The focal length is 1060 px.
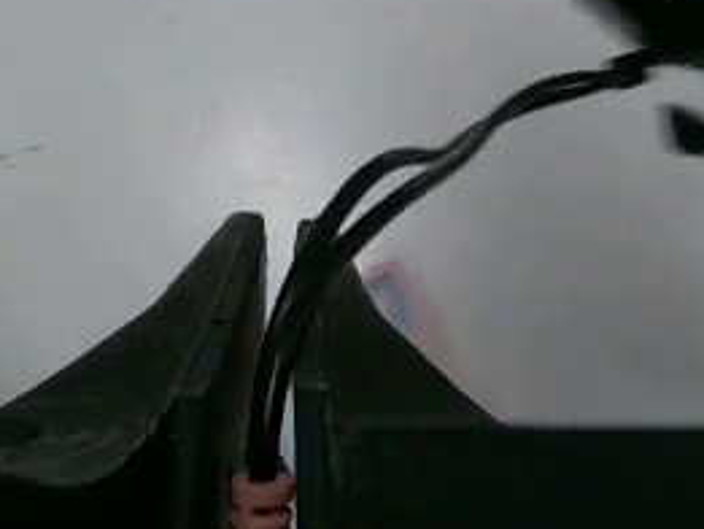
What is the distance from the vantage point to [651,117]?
48.7cm

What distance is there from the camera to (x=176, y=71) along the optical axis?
50.4 centimetres

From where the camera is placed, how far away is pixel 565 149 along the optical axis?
484 millimetres

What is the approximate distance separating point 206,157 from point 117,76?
0.064 meters

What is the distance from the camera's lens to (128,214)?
485 millimetres

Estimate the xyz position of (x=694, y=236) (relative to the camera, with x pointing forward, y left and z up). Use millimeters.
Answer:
(470, -150, 13)

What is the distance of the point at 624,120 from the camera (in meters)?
0.487

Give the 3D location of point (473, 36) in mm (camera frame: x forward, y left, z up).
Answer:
(503, -58, 110)

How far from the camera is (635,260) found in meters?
0.468

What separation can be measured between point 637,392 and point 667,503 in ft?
1.426

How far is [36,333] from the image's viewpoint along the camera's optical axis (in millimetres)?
470

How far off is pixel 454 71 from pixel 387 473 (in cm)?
47.6

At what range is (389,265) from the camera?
45.9cm

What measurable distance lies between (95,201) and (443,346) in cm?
17.1

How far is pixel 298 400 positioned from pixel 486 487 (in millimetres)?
55

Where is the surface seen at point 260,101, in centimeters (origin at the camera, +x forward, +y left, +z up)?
(49.8, 4.4, 7.8)

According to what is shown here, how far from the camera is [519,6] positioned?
1.660ft
